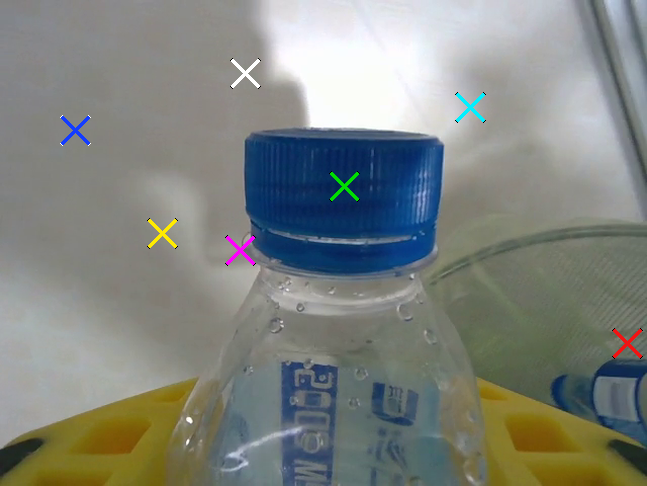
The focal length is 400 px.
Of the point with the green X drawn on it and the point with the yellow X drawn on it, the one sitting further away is the point with the yellow X drawn on it.
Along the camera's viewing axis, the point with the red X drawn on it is 0.287 m out.
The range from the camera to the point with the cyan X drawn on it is 0.354 m.
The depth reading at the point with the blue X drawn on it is 0.332 m.
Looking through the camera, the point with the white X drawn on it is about 0.327 m away.
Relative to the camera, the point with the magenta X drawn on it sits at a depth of 0.391 m.
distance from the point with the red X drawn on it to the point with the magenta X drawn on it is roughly 0.328 m
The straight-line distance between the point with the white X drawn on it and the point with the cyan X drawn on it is 0.199 m.
